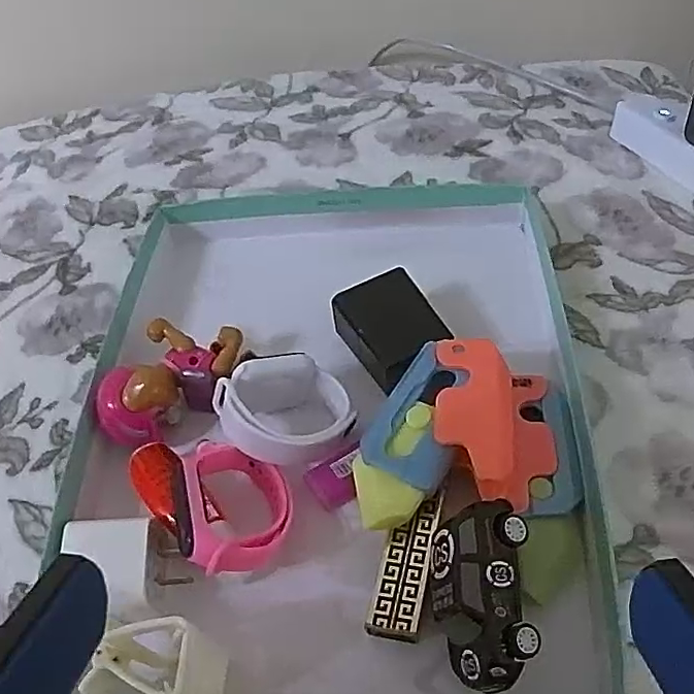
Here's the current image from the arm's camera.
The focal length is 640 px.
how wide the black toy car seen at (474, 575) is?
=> 3.2cm
